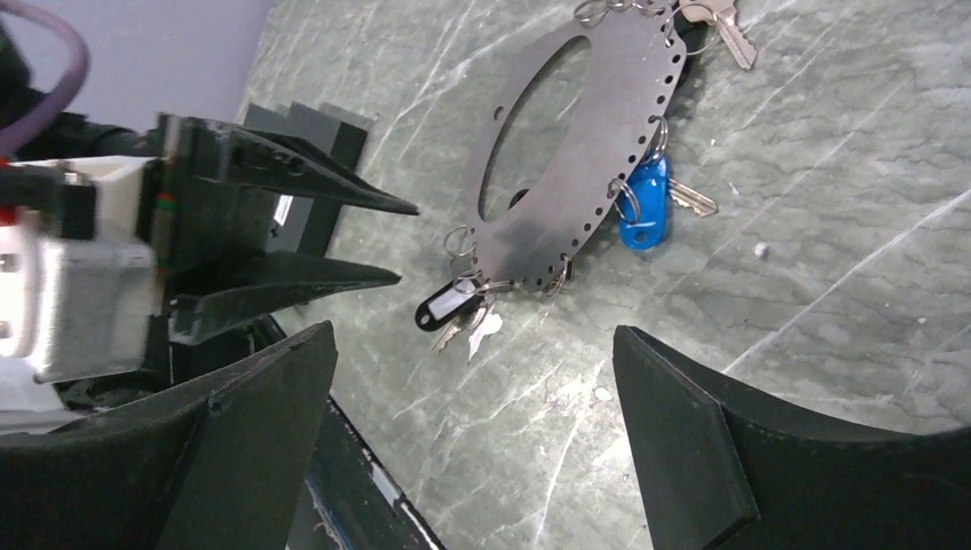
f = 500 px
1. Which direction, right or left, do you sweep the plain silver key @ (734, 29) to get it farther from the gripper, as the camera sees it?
Right.
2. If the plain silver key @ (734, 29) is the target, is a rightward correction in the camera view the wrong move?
No.
